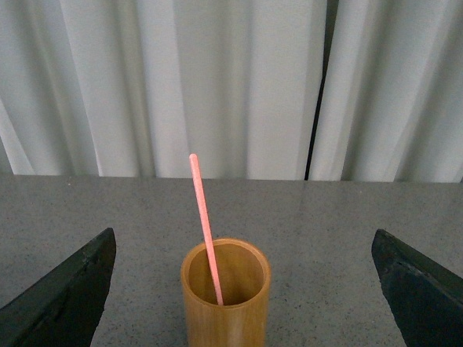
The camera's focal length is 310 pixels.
What forward distance along the tool axis separates the fingertips from the holder at x=224, y=324?
=> The forward offset of the holder at x=224, y=324 from the gripper's fingertips along the approach axis is 8.3 cm.
Measure how far the holder at x=224, y=324 sits above or below the gripper's centerline in the wrist view.
=> Measured in the wrist cam image, the holder at x=224, y=324's vertical distance from the end effector's aim line is 17.3 cm down.
